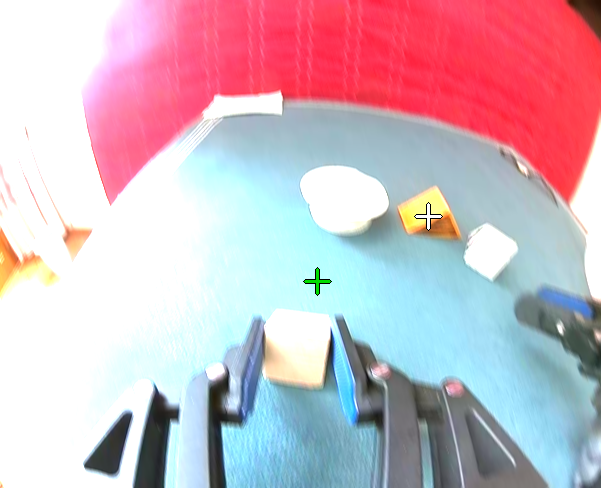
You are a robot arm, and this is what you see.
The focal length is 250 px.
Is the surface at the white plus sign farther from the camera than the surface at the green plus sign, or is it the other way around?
surface at the white plus sign

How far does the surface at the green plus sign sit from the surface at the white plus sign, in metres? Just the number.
0.107

